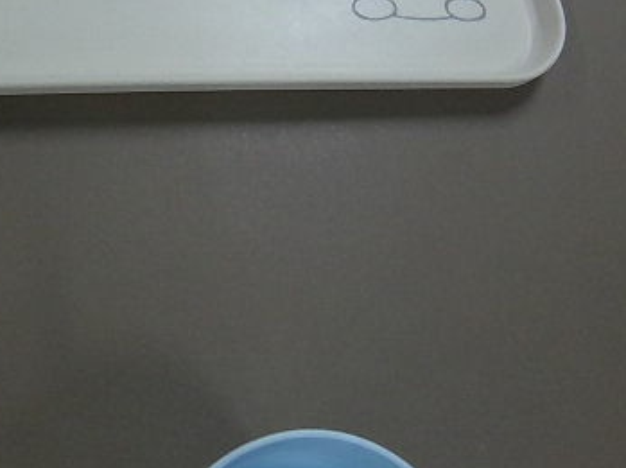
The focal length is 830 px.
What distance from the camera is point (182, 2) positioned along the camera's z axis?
1.036 feet

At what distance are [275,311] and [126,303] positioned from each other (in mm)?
50

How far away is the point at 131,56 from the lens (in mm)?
302

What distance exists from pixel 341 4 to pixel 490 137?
8.0 centimetres

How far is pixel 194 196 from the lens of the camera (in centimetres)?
29.2

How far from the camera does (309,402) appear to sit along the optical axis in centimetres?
27.8

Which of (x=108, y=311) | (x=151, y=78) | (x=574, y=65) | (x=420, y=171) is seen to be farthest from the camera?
(x=574, y=65)

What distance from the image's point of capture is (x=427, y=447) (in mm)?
284

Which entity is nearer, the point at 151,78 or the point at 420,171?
the point at 151,78

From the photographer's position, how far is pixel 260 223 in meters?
0.295

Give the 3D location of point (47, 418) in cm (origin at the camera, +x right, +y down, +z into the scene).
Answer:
(-8.1, 5.7, 25.4)

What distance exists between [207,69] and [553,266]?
5.95 inches

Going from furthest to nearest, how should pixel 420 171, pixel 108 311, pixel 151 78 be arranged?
pixel 420 171, pixel 151 78, pixel 108 311

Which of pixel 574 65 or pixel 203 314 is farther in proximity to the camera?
pixel 574 65

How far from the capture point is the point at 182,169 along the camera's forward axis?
294 mm

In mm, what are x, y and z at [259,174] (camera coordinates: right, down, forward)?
(-20, -21, 302)

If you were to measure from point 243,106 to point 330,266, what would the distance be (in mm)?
68

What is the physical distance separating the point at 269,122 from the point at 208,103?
0.078 feet

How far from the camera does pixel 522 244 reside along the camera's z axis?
0.322m

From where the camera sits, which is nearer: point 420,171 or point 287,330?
point 287,330

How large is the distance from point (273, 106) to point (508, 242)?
10.3 cm

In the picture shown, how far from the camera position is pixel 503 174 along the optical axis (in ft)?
1.084

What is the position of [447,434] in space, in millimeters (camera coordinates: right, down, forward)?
(46, 68, 288)
